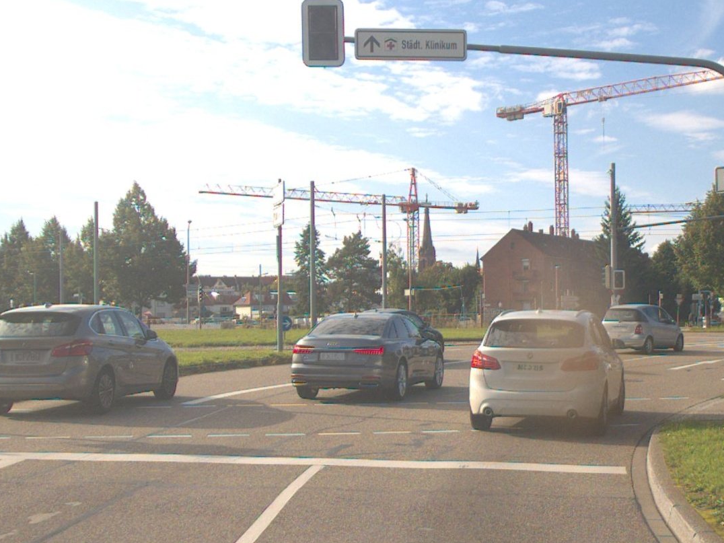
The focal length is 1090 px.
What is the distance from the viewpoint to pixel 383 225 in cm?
7257

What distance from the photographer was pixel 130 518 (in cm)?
824

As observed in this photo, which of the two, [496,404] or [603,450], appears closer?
[603,450]

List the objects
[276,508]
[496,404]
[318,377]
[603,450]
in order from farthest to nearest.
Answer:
[318,377], [496,404], [603,450], [276,508]

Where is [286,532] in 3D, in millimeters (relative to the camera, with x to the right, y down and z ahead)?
(-527, 1737, 7599)

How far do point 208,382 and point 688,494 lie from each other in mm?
16089

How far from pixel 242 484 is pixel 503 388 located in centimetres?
467

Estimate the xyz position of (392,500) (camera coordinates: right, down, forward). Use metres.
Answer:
(0.25, 1.80, 8.92)

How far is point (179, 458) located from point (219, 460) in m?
0.49

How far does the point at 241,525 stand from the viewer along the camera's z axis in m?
7.92

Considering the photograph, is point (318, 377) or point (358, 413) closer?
point (358, 413)

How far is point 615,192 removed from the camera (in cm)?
5752

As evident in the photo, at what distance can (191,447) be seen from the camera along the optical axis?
1238 cm

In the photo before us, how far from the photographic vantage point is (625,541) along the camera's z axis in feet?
24.1

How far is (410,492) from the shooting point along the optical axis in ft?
30.5

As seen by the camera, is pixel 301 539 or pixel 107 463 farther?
pixel 107 463

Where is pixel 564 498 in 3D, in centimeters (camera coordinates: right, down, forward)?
(168, 181, 892)

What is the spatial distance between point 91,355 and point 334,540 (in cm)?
877

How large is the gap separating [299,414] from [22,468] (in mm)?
5929

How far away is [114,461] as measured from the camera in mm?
11312

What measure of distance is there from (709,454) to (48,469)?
6341mm

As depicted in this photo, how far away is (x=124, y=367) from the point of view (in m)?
16.7

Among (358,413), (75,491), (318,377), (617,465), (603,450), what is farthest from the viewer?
(318,377)
